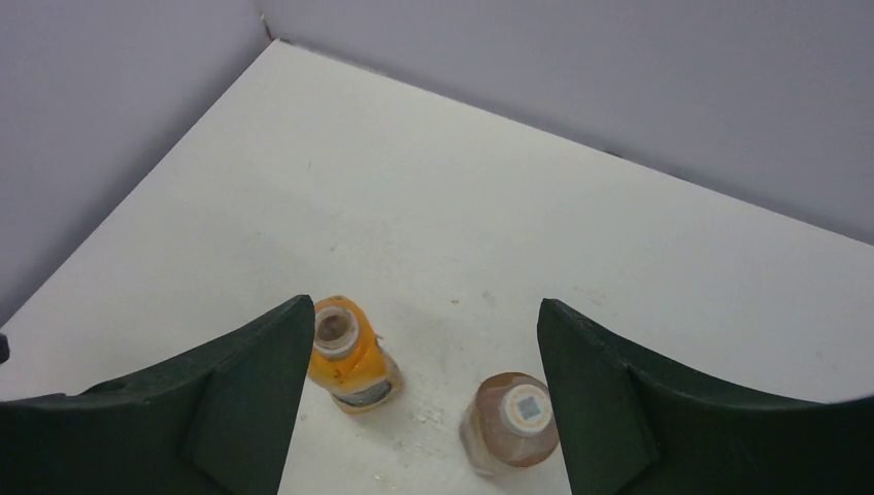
**To stack the white cap at [526, 406] on top of the orange bottle at [354, 368], which way across the picture must the white cap at [526, 406] be moved, right or left?**
left

**Trimming a strip off just one side edge, which side, left or right, would you crop to cut out the white cap at [526, 406] but keep the orange bottle at [354, 368]?**
right

